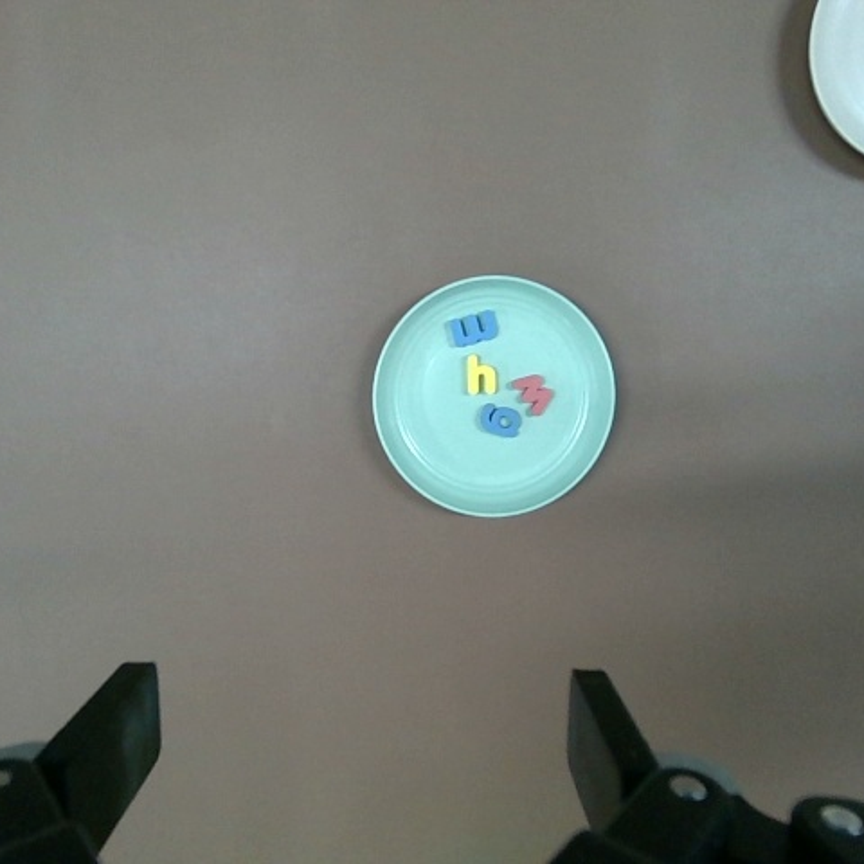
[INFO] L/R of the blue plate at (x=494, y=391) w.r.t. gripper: right
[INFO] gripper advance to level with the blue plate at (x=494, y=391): 437 millimetres
